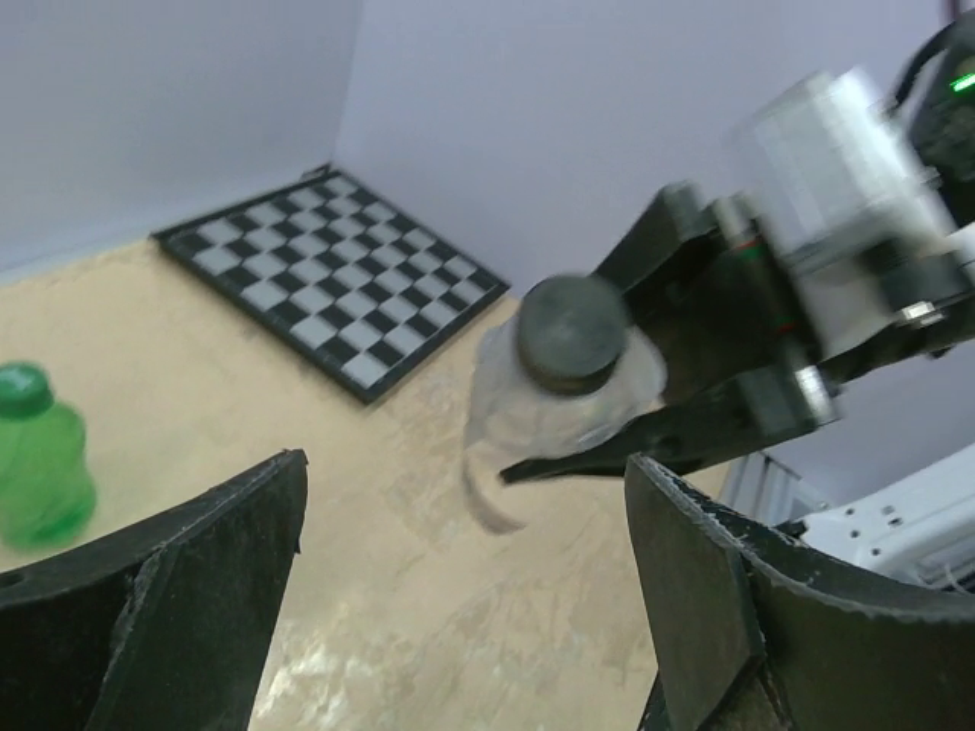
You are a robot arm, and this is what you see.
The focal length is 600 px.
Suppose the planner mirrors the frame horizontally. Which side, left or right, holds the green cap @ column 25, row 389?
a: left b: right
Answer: b
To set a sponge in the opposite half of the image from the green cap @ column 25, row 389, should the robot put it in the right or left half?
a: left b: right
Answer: b
